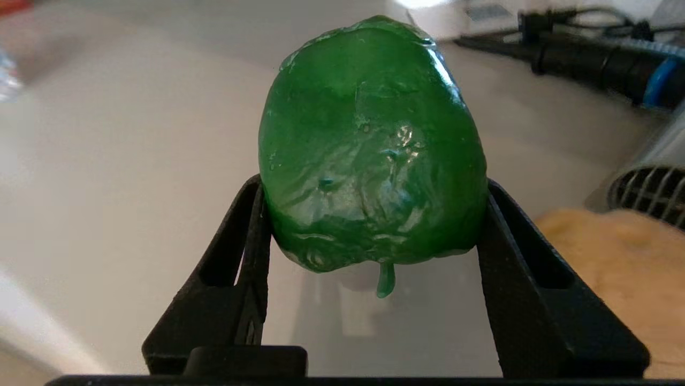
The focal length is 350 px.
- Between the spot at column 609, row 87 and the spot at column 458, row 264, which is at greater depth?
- The spot at column 609, row 87.
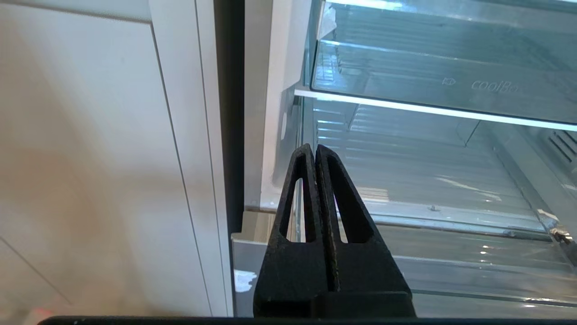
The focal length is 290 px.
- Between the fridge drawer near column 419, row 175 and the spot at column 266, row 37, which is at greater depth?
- The fridge drawer near column 419, row 175.
